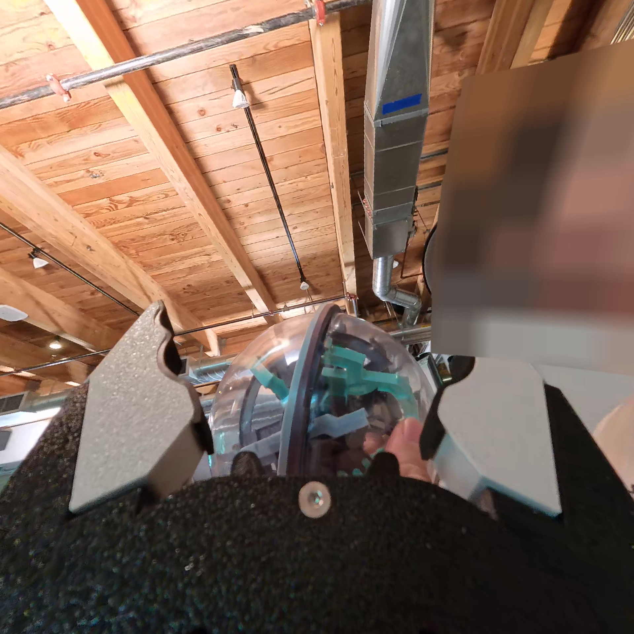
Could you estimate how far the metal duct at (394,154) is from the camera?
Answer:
about 66 inches
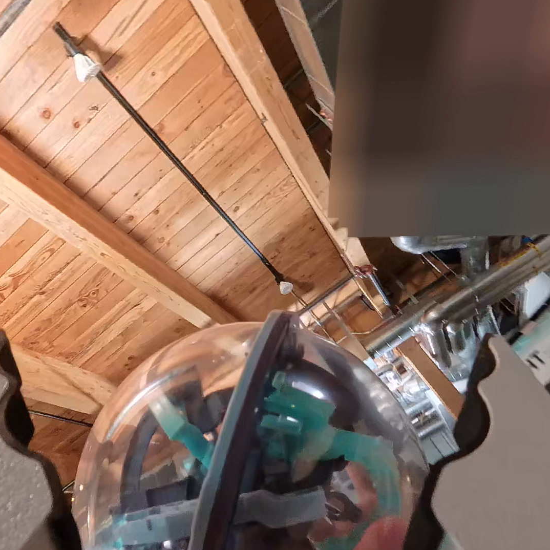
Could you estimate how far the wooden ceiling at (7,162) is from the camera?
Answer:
about 79 inches
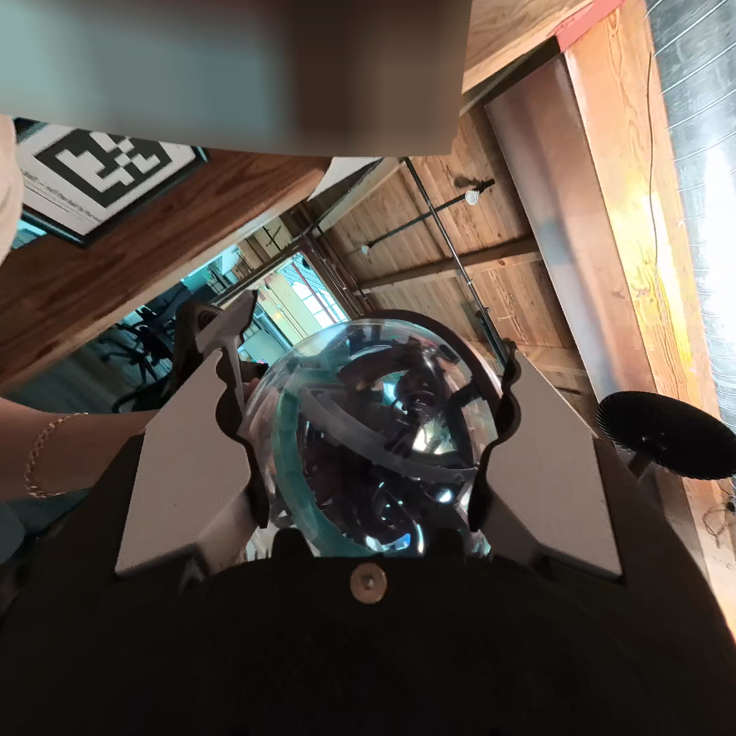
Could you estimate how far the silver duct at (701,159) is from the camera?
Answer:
about 44 inches
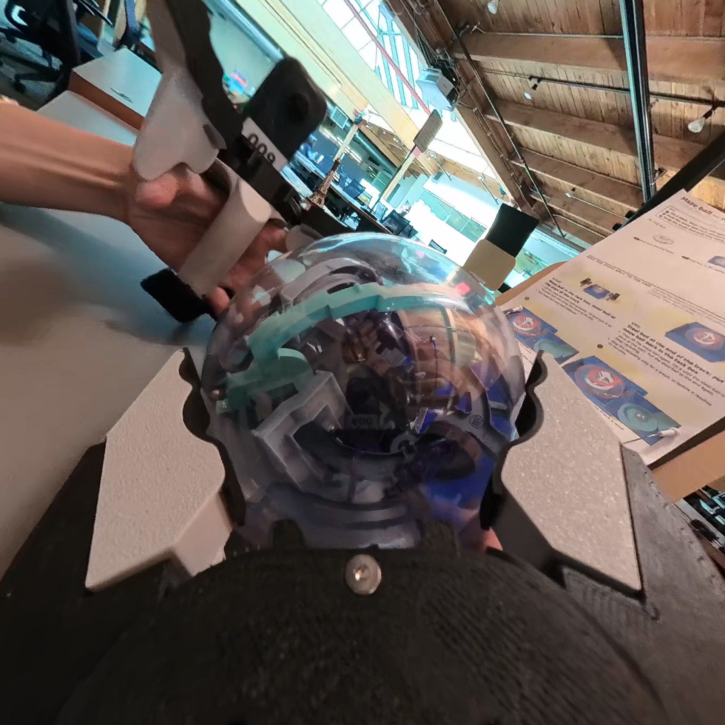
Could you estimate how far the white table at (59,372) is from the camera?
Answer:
about 6 inches
